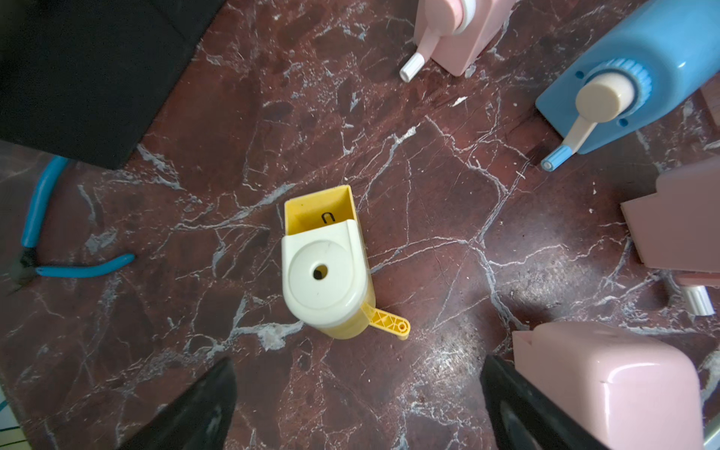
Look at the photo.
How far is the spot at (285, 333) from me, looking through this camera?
212 mm.
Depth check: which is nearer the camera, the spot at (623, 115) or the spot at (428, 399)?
The spot at (623, 115).
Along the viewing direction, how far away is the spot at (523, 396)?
73 mm.
